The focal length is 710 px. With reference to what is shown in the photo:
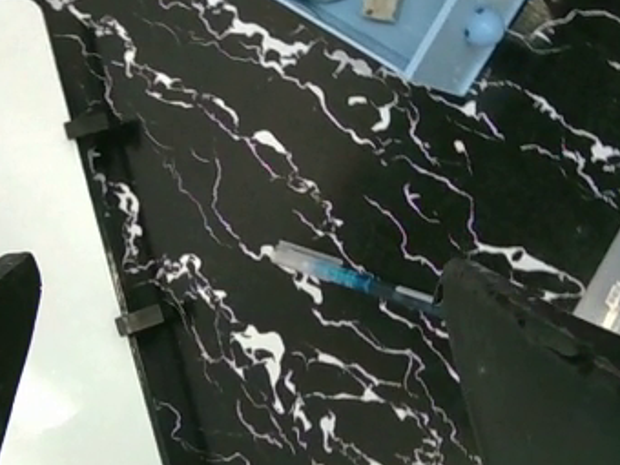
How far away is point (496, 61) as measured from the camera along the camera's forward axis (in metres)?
0.39

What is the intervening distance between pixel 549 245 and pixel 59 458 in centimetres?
31.9

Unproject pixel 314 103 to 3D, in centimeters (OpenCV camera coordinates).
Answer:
(0.2, -8.0, 43.8)

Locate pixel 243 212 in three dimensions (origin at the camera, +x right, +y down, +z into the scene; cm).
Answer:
(-4.4, -1.3, 46.2)

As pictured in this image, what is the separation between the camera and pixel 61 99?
0.51 m

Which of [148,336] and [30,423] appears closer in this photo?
[30,423]

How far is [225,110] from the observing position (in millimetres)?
470

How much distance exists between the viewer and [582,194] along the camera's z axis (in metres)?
0.37

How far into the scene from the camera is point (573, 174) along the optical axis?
1.208 feet

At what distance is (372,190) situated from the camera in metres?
0.42

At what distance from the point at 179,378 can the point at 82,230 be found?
0.12m

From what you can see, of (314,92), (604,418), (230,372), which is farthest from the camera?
(230,372)

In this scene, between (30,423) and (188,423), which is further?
(188,423)

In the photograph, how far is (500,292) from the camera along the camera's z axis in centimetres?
12.5

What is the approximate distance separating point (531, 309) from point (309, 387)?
0.34m

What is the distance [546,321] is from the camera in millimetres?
111

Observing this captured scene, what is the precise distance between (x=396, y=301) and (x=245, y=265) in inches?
4.22

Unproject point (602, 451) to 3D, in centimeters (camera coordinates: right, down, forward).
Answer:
(3.5, 2.6, 9.0)

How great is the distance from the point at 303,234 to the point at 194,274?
88 mm

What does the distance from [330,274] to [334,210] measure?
3.9 centimetres

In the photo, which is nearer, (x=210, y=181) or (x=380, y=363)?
(x=380, y=363)

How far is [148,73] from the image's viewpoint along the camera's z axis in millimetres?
502

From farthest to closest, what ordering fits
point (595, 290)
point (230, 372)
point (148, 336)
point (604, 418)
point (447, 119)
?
1. point (148, 336)
2. point (230, 372)
3. point (447, 119)
4. point (595, 290)
5. point (604, 418)
